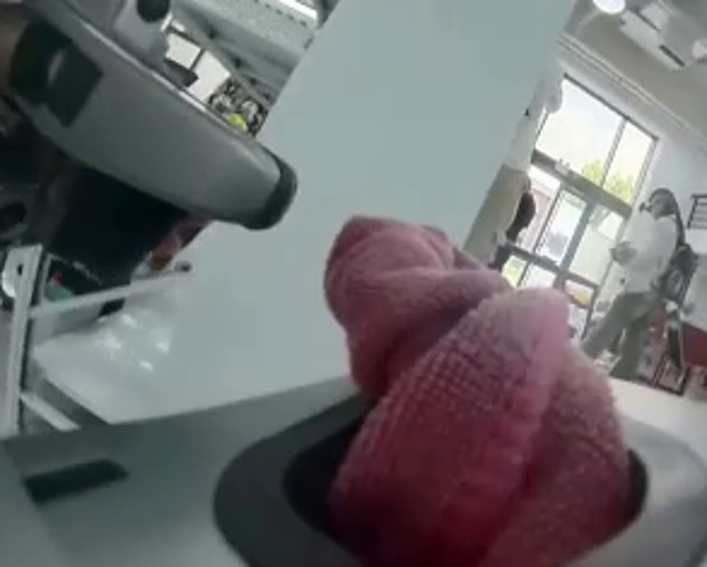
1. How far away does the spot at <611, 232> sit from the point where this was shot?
approximately 5298 mm
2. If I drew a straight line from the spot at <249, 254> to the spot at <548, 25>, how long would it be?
approximately 515 mm
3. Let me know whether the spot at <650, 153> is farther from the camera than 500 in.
no
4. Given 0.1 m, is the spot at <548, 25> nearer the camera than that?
no
